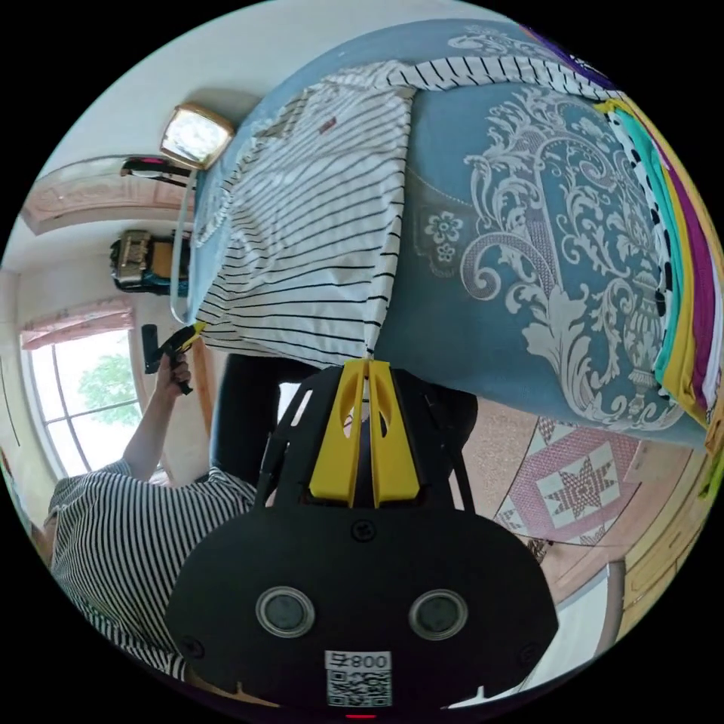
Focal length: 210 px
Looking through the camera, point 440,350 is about 28.0cm away.
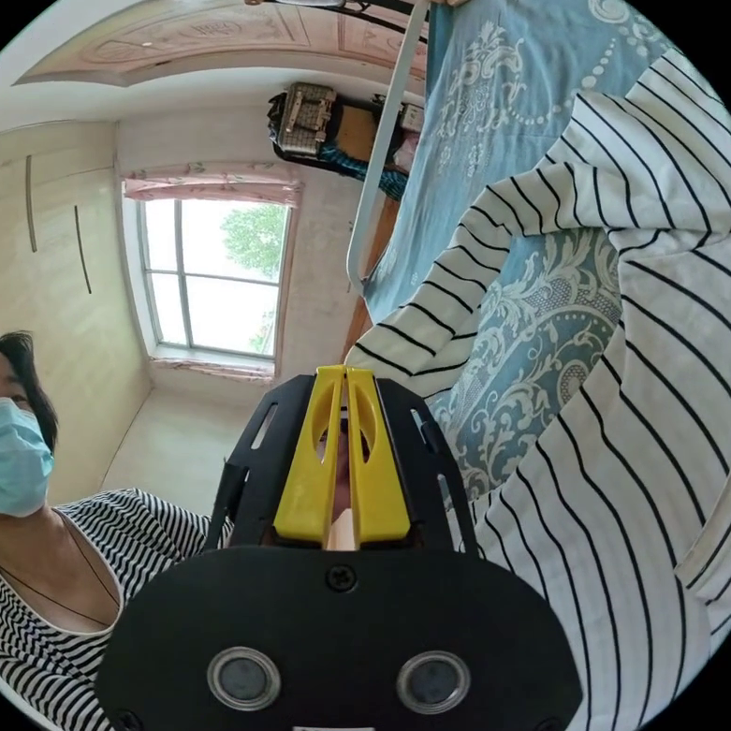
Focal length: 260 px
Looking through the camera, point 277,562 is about 4.3cm away.
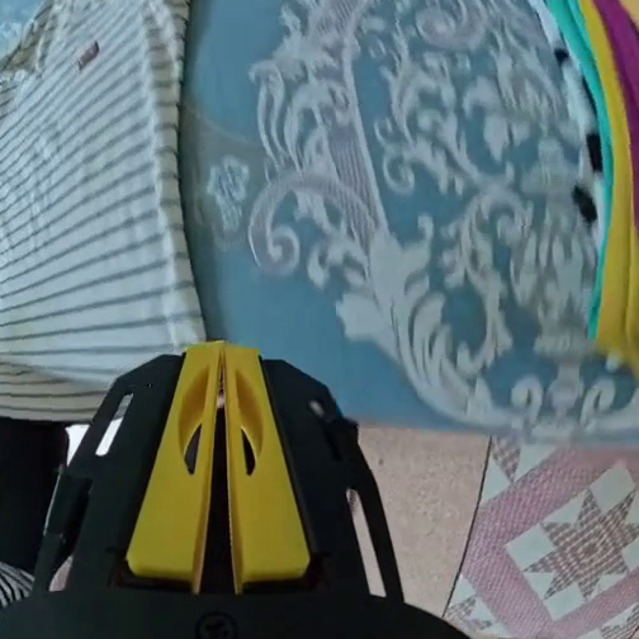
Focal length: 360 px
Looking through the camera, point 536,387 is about 25.7cm away.
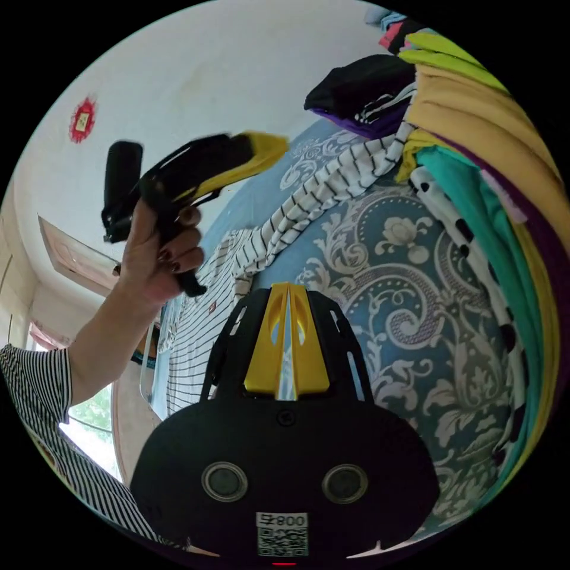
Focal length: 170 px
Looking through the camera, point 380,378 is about 15.0cm away.
